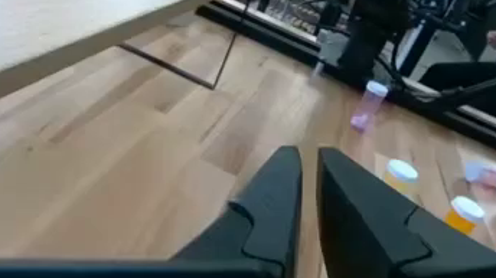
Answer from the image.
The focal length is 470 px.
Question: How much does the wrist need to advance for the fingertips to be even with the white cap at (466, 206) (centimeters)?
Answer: 24.0 cm.

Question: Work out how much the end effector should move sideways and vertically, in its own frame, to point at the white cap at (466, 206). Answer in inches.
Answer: Right: 6.0 in; down: 6.8 in.

